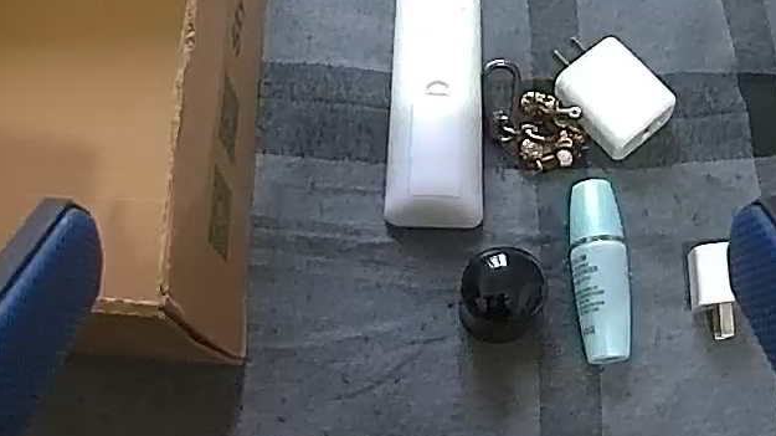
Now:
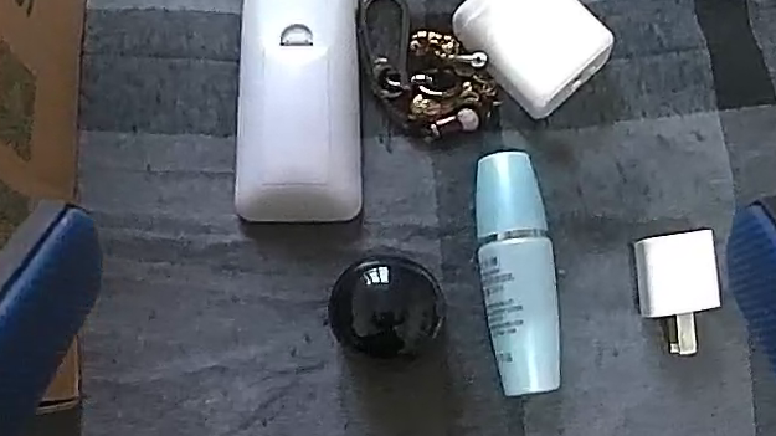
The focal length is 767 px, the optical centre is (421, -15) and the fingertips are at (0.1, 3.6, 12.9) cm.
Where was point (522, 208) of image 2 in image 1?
[605, 220]
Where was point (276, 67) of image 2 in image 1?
[421, 111]
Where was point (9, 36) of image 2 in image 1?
[228, 71]
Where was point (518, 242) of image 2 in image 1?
[602, 244]
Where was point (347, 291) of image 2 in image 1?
[474, 273]
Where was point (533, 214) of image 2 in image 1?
[613, 225]
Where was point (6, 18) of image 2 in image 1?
[228, 57]
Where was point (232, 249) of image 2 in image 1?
[379, 247]
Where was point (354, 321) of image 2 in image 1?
[479, 296]
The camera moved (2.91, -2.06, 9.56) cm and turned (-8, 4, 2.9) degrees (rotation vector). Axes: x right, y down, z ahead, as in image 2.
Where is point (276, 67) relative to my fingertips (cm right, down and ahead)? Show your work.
Match in image 1: (421, 111)
Lens distortion: small
With the camera's turn undone = (421, 111) rotated by (8, -4, -2.9) degrees = (371, 4)
Parallax in x = 371 − 276 = 95 px
Pixels from centre = 371 − 421 = -50 px
Depth = (focal length × move right − pixels from centre × move ahead) / parallax = (767 × 2.91 − (-50) × 9.56) / 95 = (2231.97 − (-478)) / 95 = 2709.97 / 95 = 28.5 cm
Right of the camera = (x − centre x) × depth / focal length = (276 − 421) × 28.5 / 767 = -5.4 cm
Down from the camera = (y − centre y) × depth / focal length = (67 − (-15)) × 28.5 / 767 = 3.0 cm
Offset = (right, down, depth) − fingertips = (-5.4, 3.0, 28.5) − (0.1, 3.6, 12.9) = (-5.5, -0.6, 15.6) cm
Between the fingers? no
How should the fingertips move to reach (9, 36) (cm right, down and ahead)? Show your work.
Match in image 1: (228, 71)
Lens distortion: too large to triangulate
Estimated depth ≈ 22.7 cm
Right of the camera ≈ -13.6 cm
Down from the camera ≈ 1.7 cm
Offset = (right, down, depth) − fingertips = (-13.6, 1.7, 22.7) − (0.1, 3.6, 12.9) = (-13.7, -1.9, 9.8) cm
Between the fingers? no
